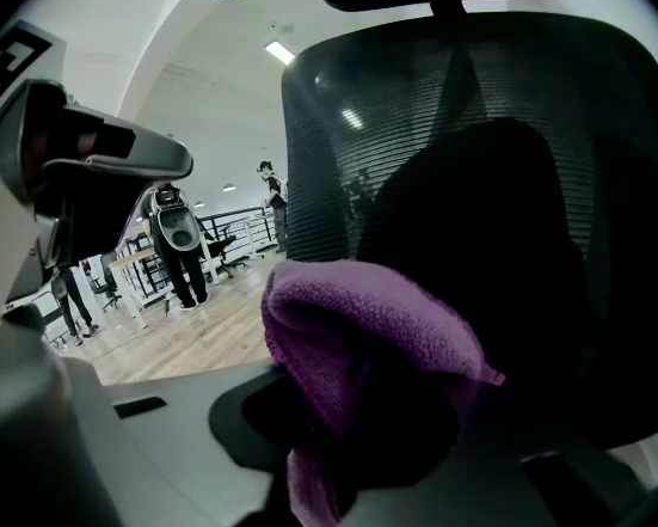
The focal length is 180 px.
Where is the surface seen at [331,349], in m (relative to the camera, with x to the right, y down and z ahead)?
(0.001, 0.042, 0.082)

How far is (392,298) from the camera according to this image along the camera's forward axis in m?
0.074

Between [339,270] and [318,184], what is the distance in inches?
3.47

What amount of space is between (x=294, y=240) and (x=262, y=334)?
1228 millimetres

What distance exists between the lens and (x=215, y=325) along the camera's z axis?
1.360 metres

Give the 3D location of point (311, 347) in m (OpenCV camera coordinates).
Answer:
(-0.009, 0.040, 0.082)

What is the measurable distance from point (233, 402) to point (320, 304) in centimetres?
5.1

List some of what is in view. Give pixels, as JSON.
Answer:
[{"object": "purple cloth", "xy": [364, 331]}]

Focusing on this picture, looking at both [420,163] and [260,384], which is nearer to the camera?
[260,384]

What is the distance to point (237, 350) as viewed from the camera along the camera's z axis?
1031mm

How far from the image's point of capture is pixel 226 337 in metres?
1.182

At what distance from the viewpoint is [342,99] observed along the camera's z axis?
136 millimetres

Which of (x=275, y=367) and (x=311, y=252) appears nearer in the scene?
(x=275, y=367)

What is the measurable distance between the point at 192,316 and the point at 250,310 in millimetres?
697

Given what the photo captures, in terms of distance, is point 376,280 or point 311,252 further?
point 311,252

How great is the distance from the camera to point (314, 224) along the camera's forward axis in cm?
13.7

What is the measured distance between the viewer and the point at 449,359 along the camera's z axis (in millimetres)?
62

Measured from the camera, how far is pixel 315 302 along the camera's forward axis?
3.00 inches
